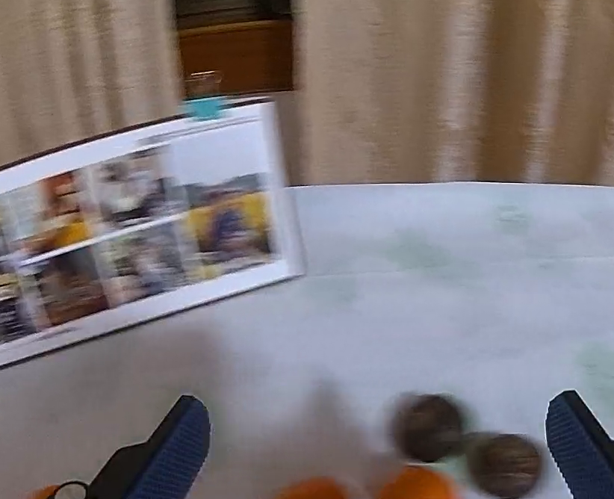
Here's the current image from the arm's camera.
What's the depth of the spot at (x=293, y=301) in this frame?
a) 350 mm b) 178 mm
a
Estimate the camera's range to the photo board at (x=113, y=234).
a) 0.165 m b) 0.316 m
b
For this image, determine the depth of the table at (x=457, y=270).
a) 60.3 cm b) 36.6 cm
b
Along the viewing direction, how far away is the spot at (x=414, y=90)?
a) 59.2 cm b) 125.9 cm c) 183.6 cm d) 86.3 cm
a
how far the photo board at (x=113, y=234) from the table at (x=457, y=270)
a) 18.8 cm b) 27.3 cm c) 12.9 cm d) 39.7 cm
b
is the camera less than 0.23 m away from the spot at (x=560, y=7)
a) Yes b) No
b
